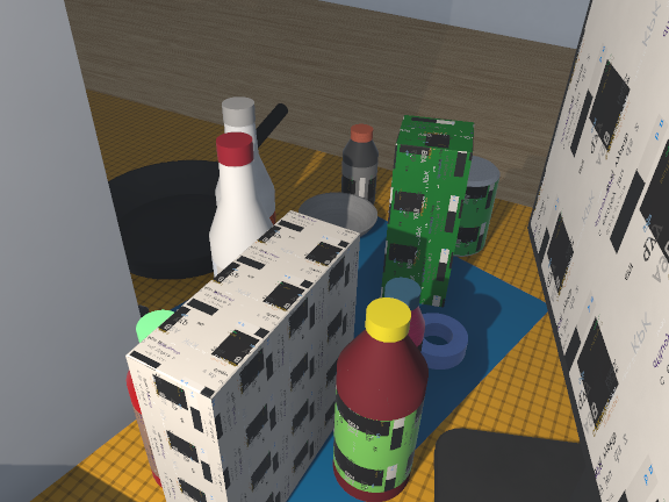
Query: Which object, the bottle at (379,404) or the box at (250,374), has more distance to the camera? Reply in plain English.
Result: I think the bottle.
Query: So which is further, the spot at (184,389) or the spot at (568,489)? Reply in plain English.
Result: I think the spot at (568,489).
Query: Estimate how far from the lens the spot at (241,327) is. Reply in plain English.
Result: Depth: 34.0 cm.
Query: In three-dimensional space, how far apart are the box at (250,374) and the bottle at (379,404)? Reply in plain English.
Result: About 10.4 cm, straight-line.
